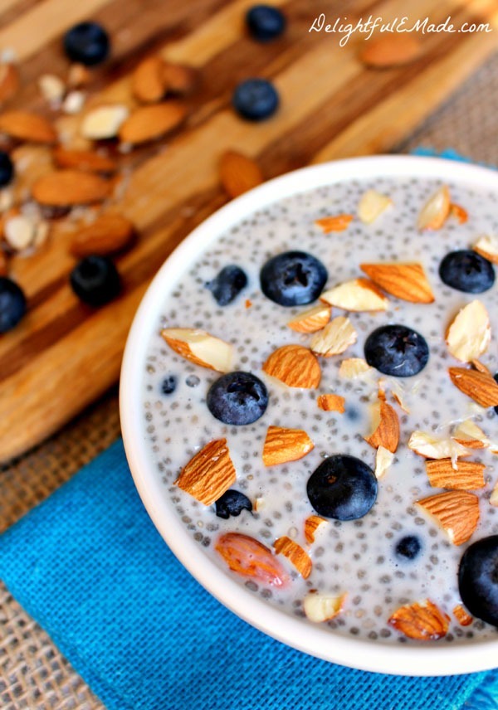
How much is the width of the chopped almond piece seen at x=454, y=513? Tell me briefly.

Best guess: 0.012m.

I'd like the distance from the camera to the blueberry seen at x=342, y=488. Tell me briefly.

Around 0.252m.

I want to know how far the chopped almond piece seen at x=454, y=513 is from the camera. Tell me briefly.

Close to 0.252m.

How much jaw opening does the blueberry seen at x=342, y=488 require? Tell me briefly.

Somewhere near 0.015m.

